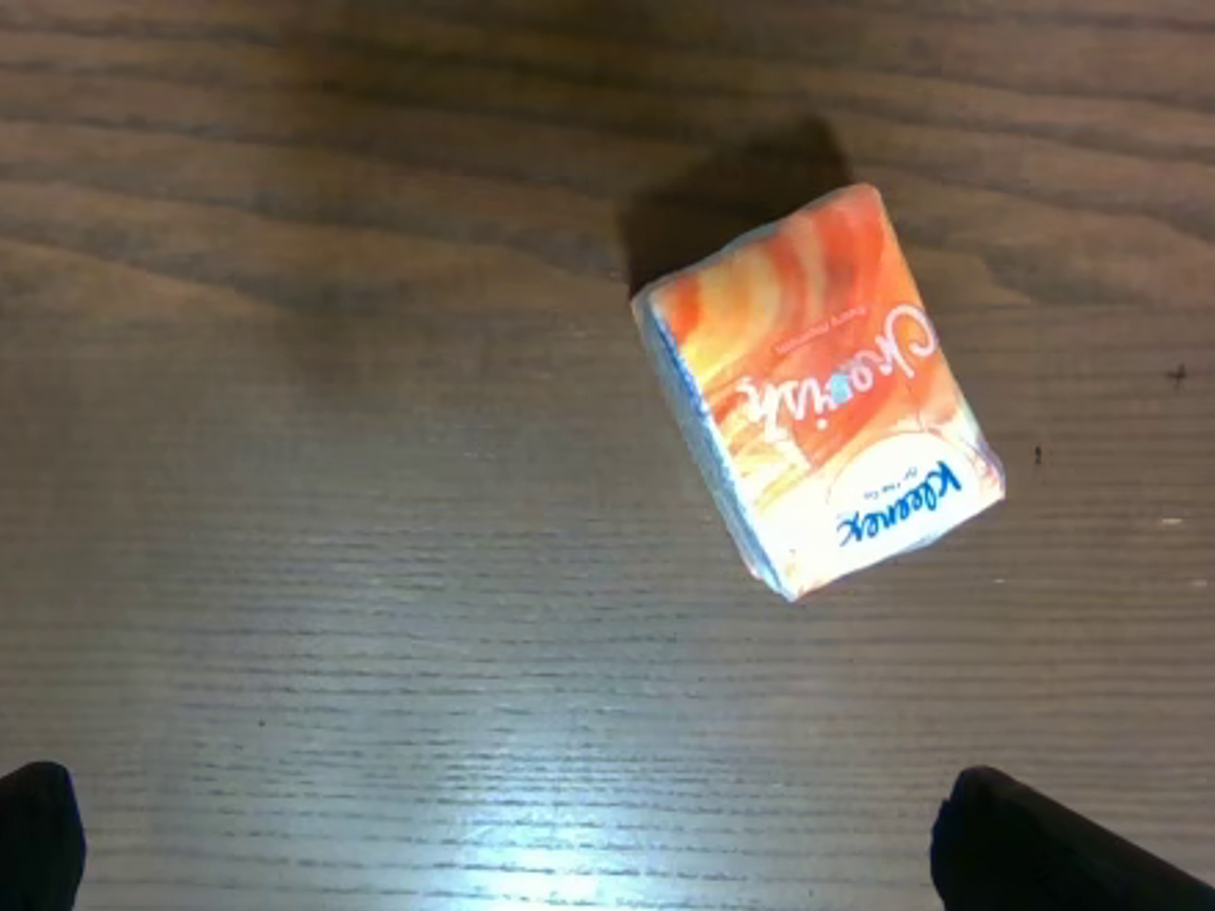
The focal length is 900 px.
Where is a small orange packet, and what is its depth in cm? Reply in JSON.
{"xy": [835, 437], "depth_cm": 18.1}
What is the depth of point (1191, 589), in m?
0.22
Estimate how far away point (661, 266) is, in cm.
20.6
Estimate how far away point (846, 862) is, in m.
0.23
